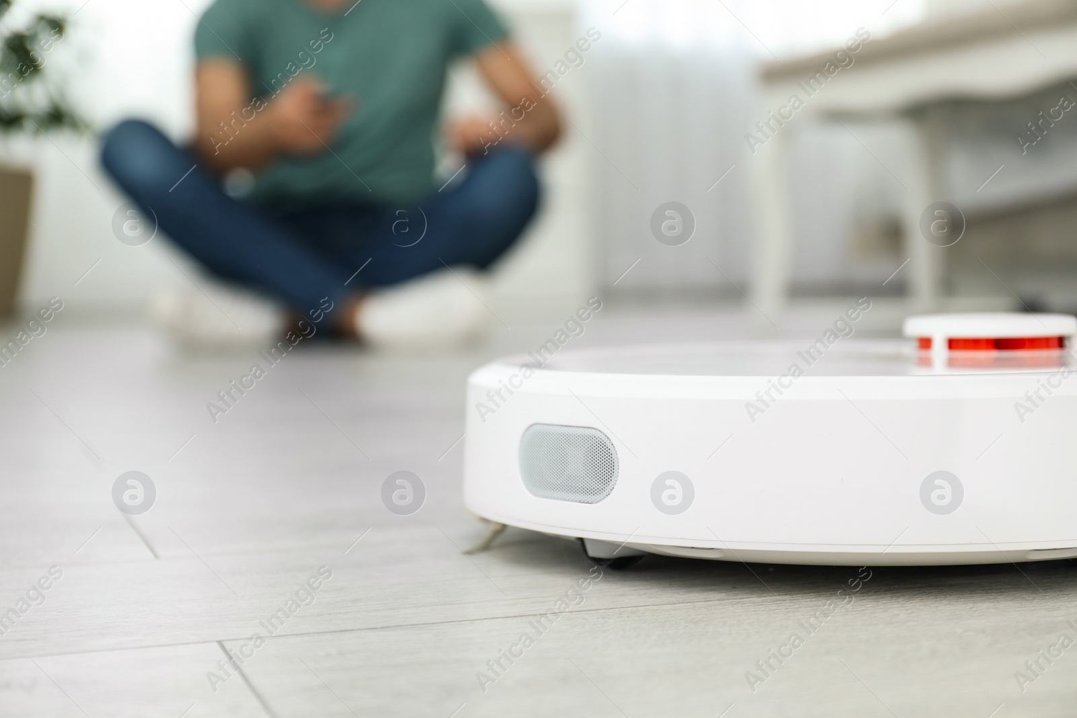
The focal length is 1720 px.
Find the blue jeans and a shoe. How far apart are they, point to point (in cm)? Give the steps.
Blue jeans: pixel (324, 231), depth ≈ 301.0 cm
Shoe: pixel (215, 315), depth ≈ 288.9 cm
Difference across the image ≈ 22.6 cm
Depth difference = 301.0 - 288.9 = 12.1 cm
Distance = √(difference across the image² + depth difference²) = √(22.6² + 12.1²) = 25.6 cm
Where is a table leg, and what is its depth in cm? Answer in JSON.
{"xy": [770, 231], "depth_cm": 298.6}
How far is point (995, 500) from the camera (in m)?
1.394
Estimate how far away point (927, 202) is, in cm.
329.0
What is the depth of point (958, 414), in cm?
139.4
